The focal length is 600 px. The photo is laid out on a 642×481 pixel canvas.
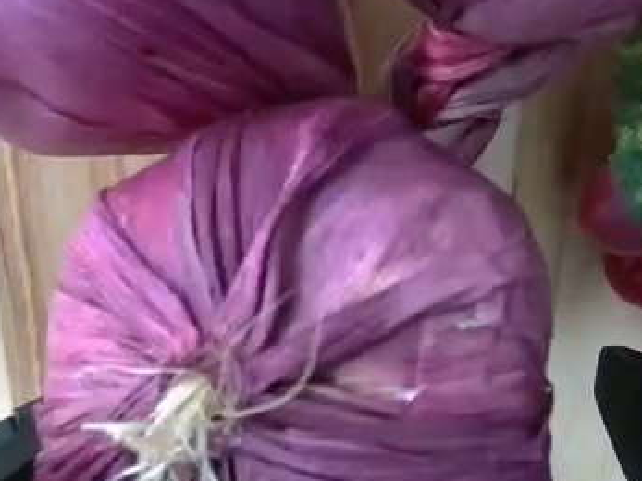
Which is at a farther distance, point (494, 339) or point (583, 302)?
point (583, 302)

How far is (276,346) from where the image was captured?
6.4 cm

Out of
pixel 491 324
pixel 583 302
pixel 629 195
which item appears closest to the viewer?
pixel 491 324

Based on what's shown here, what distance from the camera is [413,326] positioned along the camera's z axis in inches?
2.48

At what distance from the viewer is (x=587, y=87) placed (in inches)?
4.10

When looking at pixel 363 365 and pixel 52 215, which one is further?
pixel 52 215

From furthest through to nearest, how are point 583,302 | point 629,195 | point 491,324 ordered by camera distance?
point 583,302 > point 629,195 > point 491,324

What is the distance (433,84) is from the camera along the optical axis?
0.08 metres

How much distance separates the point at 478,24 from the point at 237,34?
29 millimetres

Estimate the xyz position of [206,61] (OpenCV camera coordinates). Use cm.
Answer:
(-1.3, -2.1, 7.1)

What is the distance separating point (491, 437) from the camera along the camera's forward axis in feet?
0.21

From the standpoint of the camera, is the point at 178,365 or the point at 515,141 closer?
the point at 178,365

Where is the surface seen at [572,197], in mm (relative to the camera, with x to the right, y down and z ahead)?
(47, -8, 111)

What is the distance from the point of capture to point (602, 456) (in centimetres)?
13.0

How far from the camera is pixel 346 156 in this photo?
0.07m

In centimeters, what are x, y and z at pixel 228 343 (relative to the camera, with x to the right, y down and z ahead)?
(-1.0, 1.1, 6.5)

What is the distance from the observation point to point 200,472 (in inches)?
2.50

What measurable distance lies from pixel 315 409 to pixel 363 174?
0.085 ft

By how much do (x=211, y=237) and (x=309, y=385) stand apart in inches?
0.76

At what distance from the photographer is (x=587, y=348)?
0.397ft

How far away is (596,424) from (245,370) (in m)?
0.10

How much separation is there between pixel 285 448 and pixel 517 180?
0.07 metres
